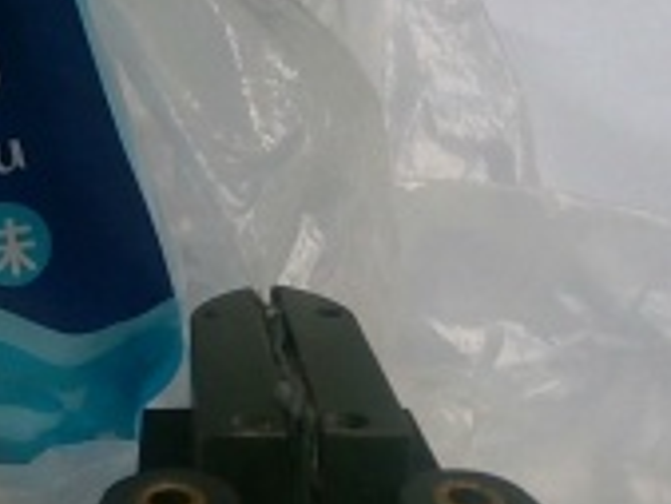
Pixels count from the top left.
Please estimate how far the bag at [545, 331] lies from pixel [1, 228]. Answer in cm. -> It comes to 14.0 cm.
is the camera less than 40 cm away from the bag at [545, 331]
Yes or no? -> yes
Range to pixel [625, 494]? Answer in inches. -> 7.8 in from the camera.
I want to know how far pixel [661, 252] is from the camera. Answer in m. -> 0.233 m or so.
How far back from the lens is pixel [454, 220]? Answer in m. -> It's roughly 0.242 m from the lens.
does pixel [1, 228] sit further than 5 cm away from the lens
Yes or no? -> yes
